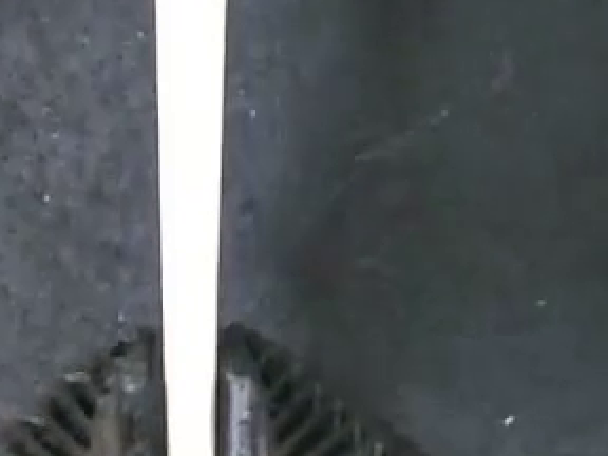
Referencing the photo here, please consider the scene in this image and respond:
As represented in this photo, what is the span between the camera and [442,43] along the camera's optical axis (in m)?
0.148

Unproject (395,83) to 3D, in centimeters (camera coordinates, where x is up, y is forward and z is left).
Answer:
(2.2, 14.9, -1.4)

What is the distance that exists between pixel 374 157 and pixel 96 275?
0.159ft

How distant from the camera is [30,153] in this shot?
0.146 m

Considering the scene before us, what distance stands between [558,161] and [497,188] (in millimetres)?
10

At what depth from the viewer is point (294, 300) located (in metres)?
0.157

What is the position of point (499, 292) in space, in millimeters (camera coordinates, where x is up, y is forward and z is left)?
(-11, 160, -32)

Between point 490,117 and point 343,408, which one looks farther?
point 490,117

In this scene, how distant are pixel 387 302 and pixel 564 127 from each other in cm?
3.9

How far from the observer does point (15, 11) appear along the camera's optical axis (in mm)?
140

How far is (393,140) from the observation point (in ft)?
0.496

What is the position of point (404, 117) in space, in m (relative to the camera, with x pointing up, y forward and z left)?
(0.017, 0.150, -0.016)

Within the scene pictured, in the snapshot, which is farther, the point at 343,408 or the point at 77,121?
the point at 77,121

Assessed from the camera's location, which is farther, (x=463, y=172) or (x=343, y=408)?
(x=463, y=172)

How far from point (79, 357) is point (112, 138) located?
37 millimetres

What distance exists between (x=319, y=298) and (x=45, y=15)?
0.062 m

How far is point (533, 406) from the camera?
16.7 cm

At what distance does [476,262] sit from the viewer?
6.23 inches

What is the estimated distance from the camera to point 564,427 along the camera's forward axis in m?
0.168

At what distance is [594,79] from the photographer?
5.97 inches

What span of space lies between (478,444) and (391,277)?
3.5 cm
